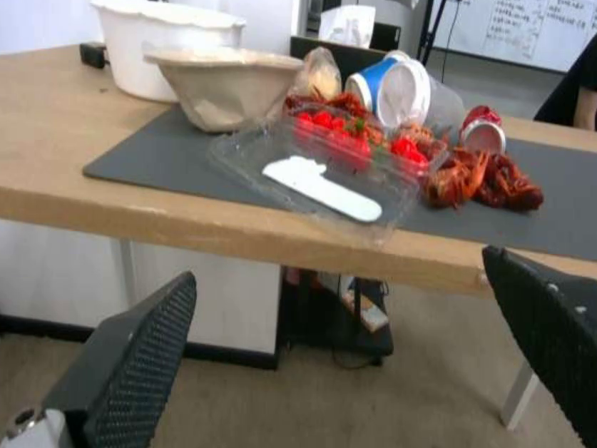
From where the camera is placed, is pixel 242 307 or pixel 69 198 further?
pixel 242 307

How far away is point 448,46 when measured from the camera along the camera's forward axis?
249.6 centimetres

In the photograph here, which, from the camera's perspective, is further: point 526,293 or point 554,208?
point 554,208

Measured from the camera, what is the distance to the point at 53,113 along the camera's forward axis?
16.76 inches

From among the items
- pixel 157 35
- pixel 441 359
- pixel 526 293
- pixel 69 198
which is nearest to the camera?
pixel 526 293

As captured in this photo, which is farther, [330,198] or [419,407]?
[419,407]

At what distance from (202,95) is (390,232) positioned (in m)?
0.249

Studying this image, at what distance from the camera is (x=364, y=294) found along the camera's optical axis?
1.413 metres

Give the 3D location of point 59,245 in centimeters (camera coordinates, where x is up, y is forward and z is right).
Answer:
(-5.1, 107.0, -72.8)

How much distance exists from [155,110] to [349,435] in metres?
0.888

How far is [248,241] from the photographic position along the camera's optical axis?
28.2 cm

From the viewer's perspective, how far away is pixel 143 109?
19.02 inches

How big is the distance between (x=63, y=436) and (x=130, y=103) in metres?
0.500

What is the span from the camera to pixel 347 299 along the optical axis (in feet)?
4.533

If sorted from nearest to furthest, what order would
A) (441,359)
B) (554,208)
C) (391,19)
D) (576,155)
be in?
1. (554,208)
2. (576,155)
3. (441,359)
4. (391,19)

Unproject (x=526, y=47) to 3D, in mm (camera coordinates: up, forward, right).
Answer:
(953, 2474, 1644)

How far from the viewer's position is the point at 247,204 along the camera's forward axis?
308 millimetres

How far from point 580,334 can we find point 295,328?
119.7 cm

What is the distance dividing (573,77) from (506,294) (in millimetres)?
2141

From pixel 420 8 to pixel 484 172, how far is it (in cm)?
252.9

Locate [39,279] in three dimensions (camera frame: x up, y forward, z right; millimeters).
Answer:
(-133, 1113, -823)

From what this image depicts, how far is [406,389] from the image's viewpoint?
1200mm

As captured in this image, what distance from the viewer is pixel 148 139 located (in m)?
0.393
